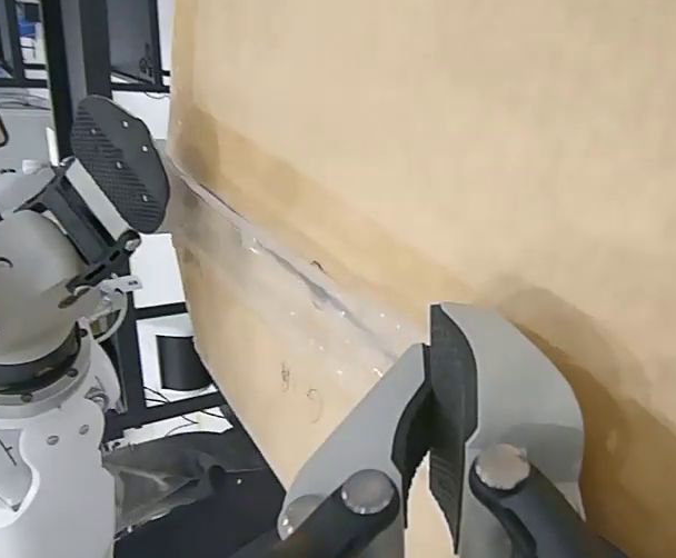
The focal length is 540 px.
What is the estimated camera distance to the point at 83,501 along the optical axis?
389mm

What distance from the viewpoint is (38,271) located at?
260 mm

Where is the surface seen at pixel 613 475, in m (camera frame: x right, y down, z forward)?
(0.055, 0.041, 0.101)

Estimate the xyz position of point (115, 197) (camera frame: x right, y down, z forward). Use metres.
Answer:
(-0.095, -0.034, 0.255)

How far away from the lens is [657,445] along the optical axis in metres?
0.094

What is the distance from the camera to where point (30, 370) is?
11.97 inches

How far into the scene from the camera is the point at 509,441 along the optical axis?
82 mm

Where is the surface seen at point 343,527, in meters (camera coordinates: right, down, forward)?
(0.000, 0.035, 0.075)

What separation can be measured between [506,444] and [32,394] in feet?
0.999

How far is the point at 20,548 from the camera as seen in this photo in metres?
0.382

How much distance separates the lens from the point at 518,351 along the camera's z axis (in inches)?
3.58

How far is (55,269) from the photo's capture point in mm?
262

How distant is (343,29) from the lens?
165 mm
